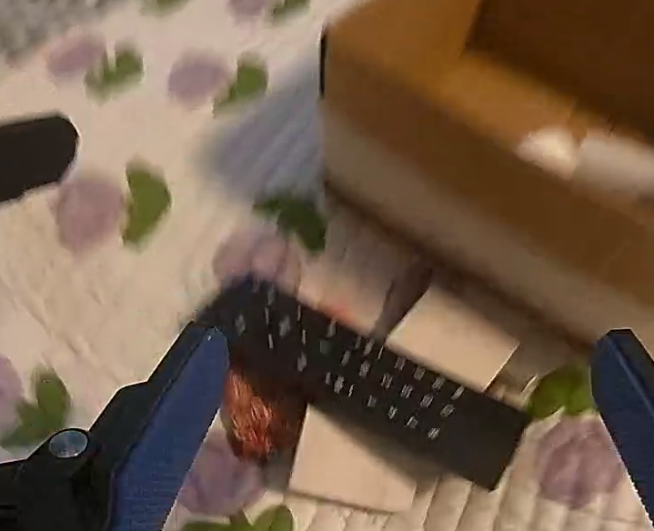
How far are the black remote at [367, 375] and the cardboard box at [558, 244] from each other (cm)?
9.5 cm
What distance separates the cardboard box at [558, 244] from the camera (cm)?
21.1 cm
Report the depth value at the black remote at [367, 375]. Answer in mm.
233 mm
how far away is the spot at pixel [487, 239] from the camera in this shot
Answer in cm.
23.7 cm
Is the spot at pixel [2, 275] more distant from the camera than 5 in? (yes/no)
Yes
